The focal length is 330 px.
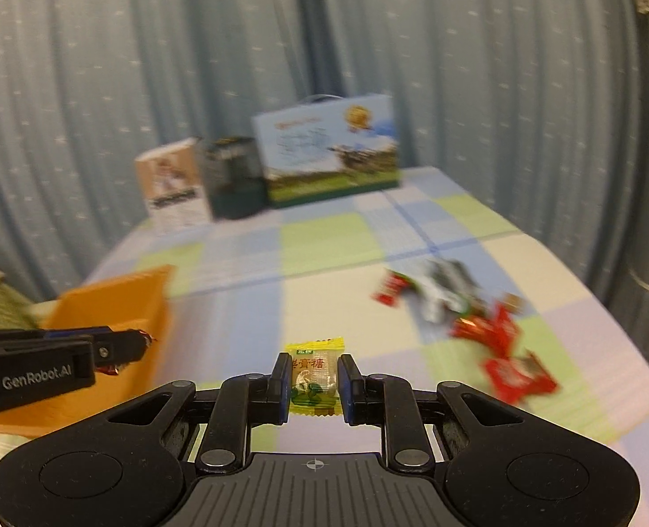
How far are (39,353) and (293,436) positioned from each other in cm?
22.5

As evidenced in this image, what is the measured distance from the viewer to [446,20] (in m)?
0.669

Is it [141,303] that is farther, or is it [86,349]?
[141,303]

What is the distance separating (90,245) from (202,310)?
79.6 centimetres

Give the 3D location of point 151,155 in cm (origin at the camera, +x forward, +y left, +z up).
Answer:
(62.1, 36.7, 23.8)

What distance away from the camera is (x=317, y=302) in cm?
41.4

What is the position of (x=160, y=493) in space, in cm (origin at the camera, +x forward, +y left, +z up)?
(4.1, 2.8, -3.9)

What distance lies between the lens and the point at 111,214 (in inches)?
35.26

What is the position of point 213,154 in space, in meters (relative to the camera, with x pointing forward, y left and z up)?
(0.627, 0.223, 0.225)

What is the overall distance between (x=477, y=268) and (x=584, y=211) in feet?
2.966

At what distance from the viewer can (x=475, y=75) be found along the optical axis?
0.740 metres

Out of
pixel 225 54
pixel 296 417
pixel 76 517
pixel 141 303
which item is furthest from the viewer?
pixel 225 54

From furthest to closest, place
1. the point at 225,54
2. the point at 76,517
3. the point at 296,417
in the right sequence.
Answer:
1. the point at 225,54
2. the point at 296,417
3. the point at 76,517

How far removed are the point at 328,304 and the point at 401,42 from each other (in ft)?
2.364

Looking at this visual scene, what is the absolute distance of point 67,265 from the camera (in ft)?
3.203

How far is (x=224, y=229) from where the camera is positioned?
66.0 centimetres

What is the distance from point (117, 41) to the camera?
0.620 meters

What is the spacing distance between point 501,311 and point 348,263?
23.3 cm

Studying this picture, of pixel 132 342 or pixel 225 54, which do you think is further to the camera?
pixel 225 54

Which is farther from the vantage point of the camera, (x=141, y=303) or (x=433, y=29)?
(x=433, y=29)

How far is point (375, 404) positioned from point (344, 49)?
82.1cm

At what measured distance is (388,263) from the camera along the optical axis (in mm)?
462

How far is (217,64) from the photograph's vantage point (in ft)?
2.503
